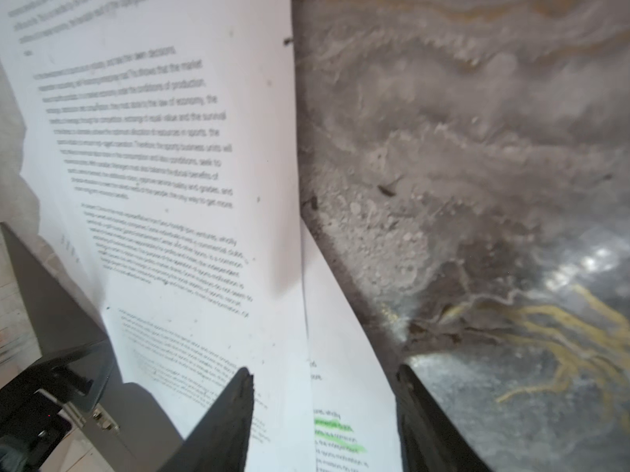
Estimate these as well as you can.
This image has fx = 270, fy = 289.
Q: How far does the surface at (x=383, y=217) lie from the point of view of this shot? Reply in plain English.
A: From the viewpoint of this photo, the surface at (x=383, y=217) is 8.7 cm away.
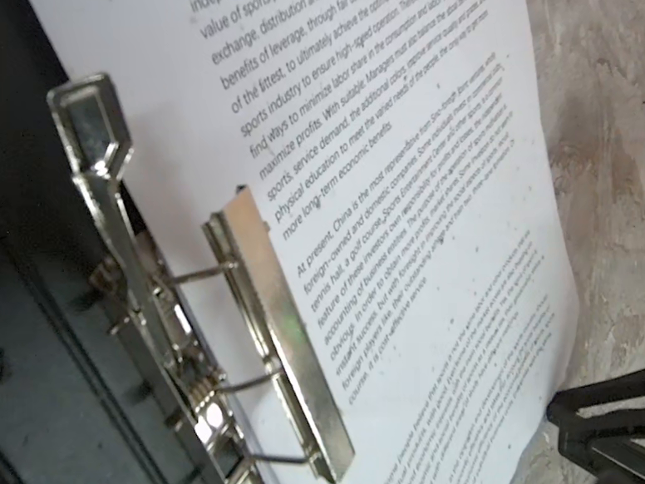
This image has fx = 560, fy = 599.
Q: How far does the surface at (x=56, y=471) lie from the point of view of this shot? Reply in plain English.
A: From the viewpoint of this photo, the surface at (x=56, y=471) is 10.6 cm away.
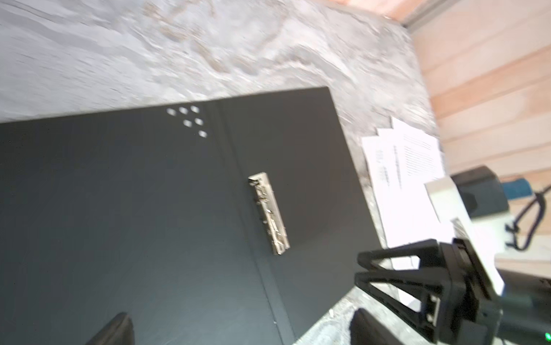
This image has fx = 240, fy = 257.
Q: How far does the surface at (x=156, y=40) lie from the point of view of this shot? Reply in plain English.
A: From the viewpoint of this photo, the surface at (x=156, y=40) is 28.0 cm away.
